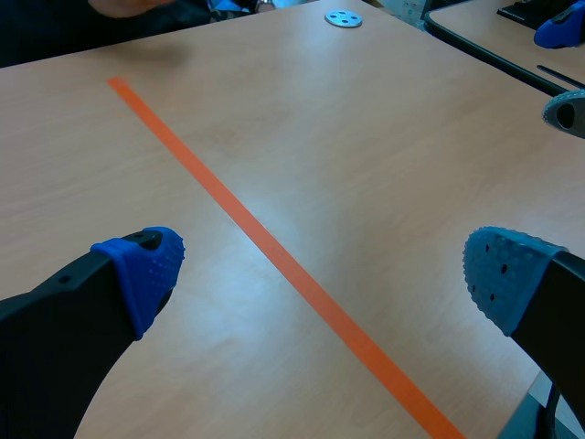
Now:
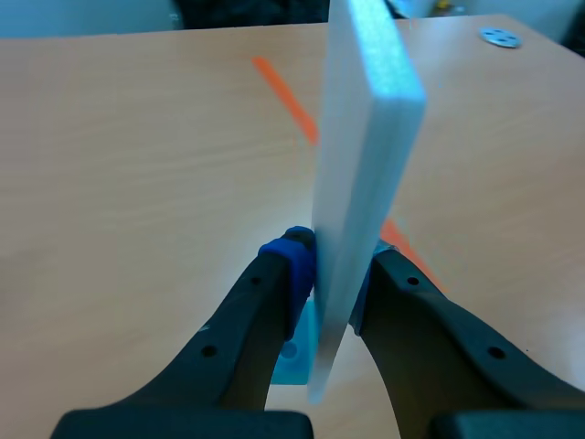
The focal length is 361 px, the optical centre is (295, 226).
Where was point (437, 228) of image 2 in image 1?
[287, 204]
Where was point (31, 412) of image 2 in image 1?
out of view
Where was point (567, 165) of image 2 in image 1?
[398, 126]
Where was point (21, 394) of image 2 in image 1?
out of view
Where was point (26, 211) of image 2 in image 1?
out of view
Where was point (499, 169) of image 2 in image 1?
[341, 141]
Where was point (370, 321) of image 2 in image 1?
on the gripper
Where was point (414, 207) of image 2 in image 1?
[267, 190]
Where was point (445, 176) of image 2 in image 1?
[294, 157]
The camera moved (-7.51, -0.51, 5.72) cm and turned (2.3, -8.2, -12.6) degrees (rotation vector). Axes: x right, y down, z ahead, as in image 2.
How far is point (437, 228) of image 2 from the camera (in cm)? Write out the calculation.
In image 1: (287, 204)
Lens distortion: small
With the camera's turn undone = (287, 204) rotated by (-2.3, 8.2, 12.6) degrees = (342, 223)
Parallax in x = 342 - 437 = -95 px
Pixels from centre = 342 - 295 = 47 px
Depth = (focal length × move right - pixels from centre × move ahead) / parallax = (361 × (-7.51) - 47 × 5.72) / (-95) = (-2711.11 - 268.84) / (-95) = -2979.95 / (-95) = 31.4 cm
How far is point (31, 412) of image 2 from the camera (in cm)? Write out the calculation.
In image 1: out of view, so can't triangulate
Estimated depth ≈ 19.3 cm
